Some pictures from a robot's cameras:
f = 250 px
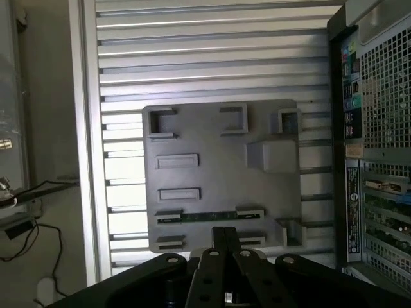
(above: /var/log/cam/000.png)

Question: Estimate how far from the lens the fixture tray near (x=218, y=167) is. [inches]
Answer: Around 13.8 inches

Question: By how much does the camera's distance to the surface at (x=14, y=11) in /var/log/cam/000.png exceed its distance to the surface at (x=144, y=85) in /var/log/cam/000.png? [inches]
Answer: Around 31.7 inches

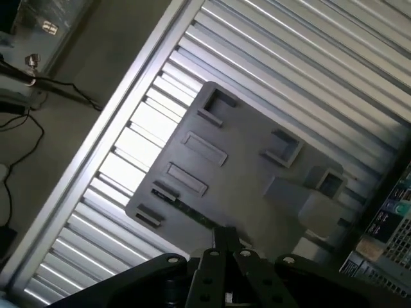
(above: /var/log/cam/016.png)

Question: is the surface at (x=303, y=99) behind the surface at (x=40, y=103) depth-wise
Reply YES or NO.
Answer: NO

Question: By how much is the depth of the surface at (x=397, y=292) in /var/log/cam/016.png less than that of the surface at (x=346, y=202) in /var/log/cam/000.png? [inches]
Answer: 3.5 inches

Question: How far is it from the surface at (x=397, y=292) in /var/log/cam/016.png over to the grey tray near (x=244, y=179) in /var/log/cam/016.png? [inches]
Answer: Around 7.7 inches

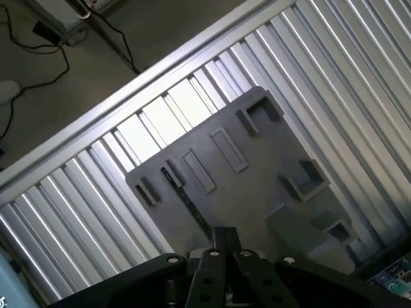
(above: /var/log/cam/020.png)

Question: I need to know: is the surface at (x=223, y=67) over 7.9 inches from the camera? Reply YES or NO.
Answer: YES

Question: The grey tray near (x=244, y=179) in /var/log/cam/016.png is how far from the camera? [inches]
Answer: Around 12.9 inches

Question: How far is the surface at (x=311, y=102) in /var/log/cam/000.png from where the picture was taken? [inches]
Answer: Around 14.1 inches

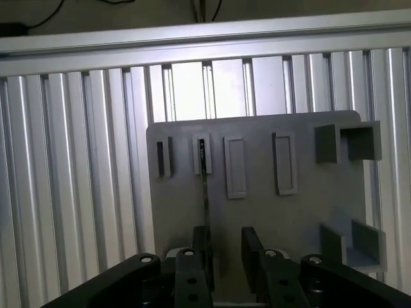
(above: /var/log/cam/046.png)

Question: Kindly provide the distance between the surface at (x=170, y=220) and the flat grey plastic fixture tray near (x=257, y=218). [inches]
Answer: Around 3.2 inches

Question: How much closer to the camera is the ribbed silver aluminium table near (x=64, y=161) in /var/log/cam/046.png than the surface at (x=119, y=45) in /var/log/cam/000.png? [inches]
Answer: 4.5 inches

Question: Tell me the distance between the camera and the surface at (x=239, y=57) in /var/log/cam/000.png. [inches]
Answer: Around 14.1 inches

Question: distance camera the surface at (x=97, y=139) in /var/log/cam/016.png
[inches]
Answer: Around 13.2 inches

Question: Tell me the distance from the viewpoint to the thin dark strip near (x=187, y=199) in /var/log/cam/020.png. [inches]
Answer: Around 12.3 inches

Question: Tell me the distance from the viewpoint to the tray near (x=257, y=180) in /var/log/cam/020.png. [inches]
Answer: Around 12.3 inches

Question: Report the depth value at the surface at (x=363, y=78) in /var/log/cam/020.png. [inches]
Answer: Around 12.8 inches

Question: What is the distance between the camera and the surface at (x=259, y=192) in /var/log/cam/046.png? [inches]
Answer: Around 9.5 inches

